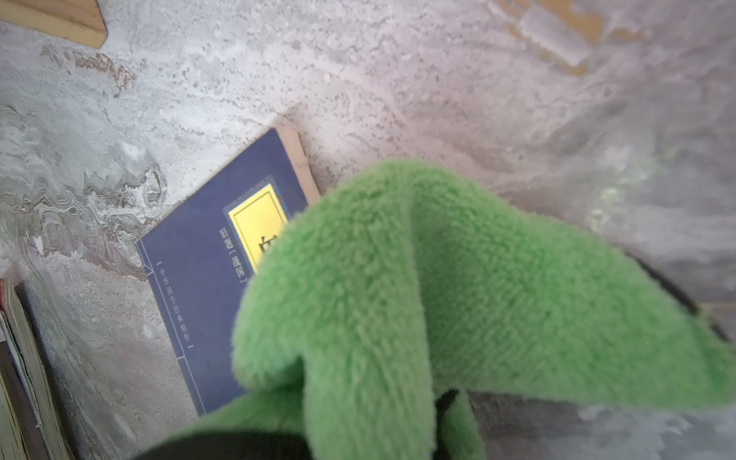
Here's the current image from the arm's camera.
- relative depth pixel [94, 409] wrt pixel [110, 62]: 9.0 cm.
- pixel [185, 84] distance to camera: 14.1 cm.
- pixel [59, 27] depth from viewpoint: 14.8 cm.
- farther from lens, pixel [278, 38] or pixel [534, 158]: Pixel [278, 38].
